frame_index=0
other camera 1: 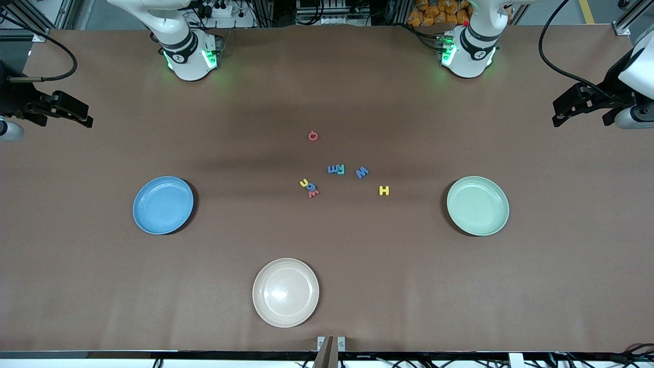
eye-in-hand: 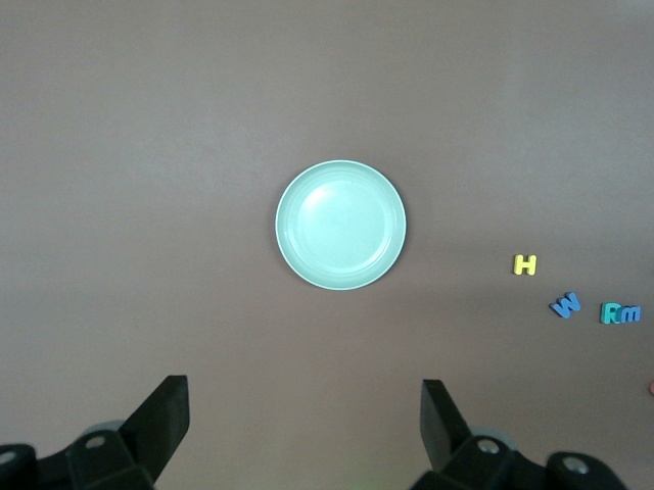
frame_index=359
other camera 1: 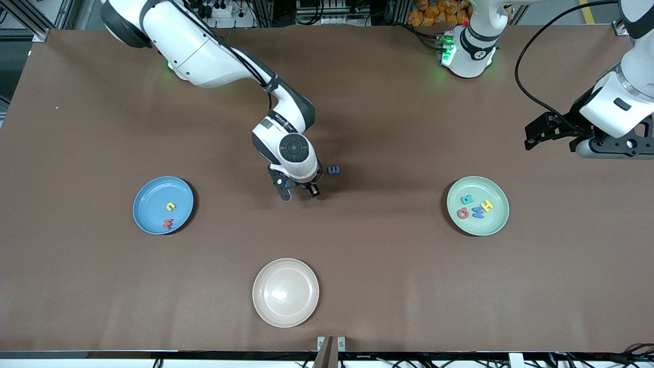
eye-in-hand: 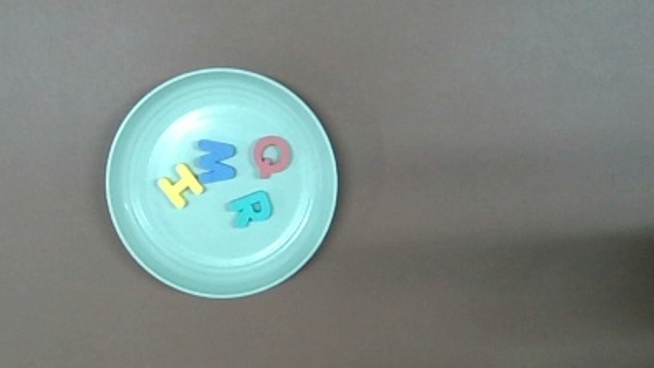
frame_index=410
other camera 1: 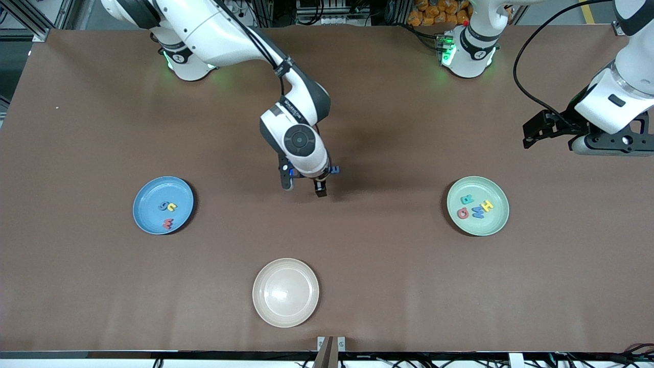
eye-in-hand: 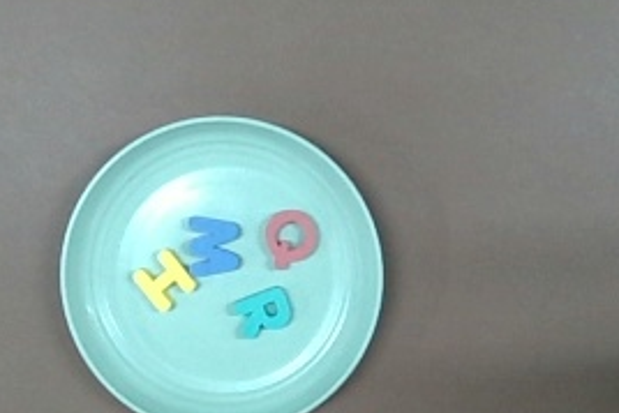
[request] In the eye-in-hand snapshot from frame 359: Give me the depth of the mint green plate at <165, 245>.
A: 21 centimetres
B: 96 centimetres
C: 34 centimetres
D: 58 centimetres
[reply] D
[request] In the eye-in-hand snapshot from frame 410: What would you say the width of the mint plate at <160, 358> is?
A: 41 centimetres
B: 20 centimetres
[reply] B
